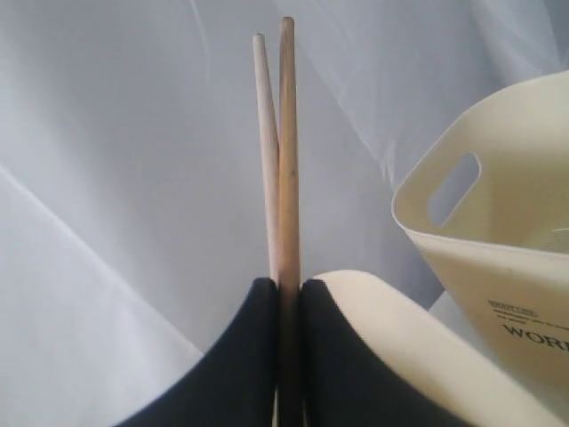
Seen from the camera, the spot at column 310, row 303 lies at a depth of 9.9 cm.
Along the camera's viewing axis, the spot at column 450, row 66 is 47.1 cm out.
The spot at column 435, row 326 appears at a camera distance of 20.1 cm.
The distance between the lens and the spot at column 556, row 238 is 38.3 cm.
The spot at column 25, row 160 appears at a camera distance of 28.0 cm.
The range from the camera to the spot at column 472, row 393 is 18.6 cm.
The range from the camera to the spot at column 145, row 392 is 33.4 cm.
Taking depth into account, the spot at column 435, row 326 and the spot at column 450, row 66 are 35.1 cm apart.
